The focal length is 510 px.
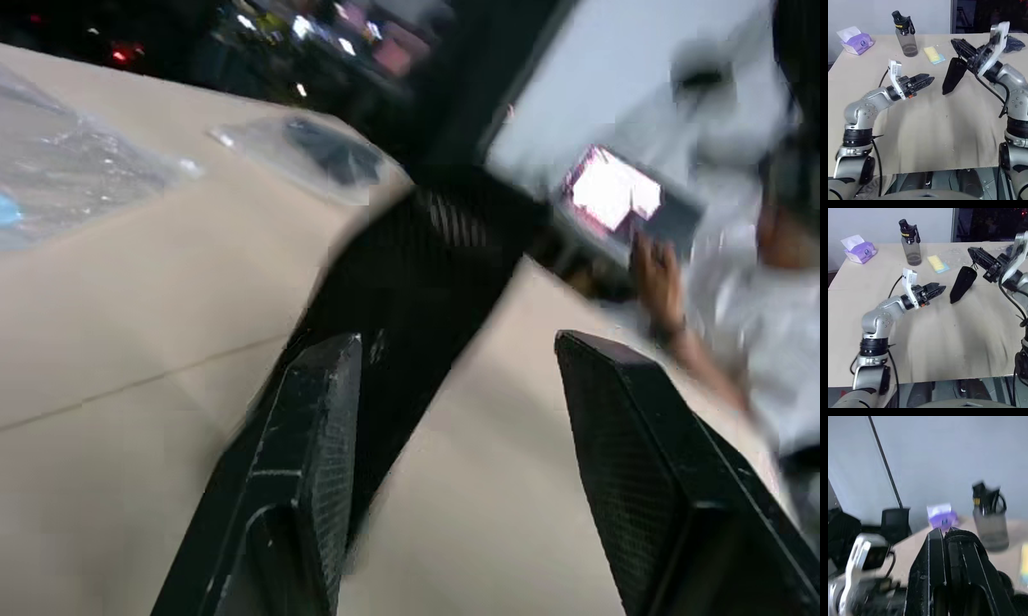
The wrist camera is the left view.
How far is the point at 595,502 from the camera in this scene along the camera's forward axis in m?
0.08

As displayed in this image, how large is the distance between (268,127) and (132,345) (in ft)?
1.44

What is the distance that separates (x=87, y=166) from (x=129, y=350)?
189mm

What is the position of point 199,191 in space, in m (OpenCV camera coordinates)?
(-0.173, -0.097, 0.412)

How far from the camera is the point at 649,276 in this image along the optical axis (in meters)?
0.95

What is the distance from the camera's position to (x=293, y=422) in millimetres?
65

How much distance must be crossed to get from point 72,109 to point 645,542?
49.9 centimetres

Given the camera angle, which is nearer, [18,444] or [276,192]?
[18,444]

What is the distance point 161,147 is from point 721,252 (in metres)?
1.05

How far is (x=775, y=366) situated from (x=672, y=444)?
1.04m

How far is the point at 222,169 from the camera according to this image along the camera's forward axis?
46.7 cm

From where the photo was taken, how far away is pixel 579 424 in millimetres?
90

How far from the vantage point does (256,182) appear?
485 mm

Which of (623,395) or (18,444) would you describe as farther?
(18,444)

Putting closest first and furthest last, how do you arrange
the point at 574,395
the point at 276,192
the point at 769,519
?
the point at 769,519 < the point at 574,395 < the point at 276,192

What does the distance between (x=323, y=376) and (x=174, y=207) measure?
1.147ft

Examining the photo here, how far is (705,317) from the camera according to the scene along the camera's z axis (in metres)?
0.99

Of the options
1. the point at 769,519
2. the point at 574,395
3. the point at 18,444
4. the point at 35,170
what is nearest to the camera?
the point at 769,519

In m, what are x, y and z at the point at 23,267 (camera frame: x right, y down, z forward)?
(-0.196, -0.021, 0.252)

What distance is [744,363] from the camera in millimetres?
914

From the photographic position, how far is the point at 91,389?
0.21 metres

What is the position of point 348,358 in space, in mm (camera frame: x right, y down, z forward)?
(-11, 8, 84)

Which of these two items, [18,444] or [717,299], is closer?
[18,444]
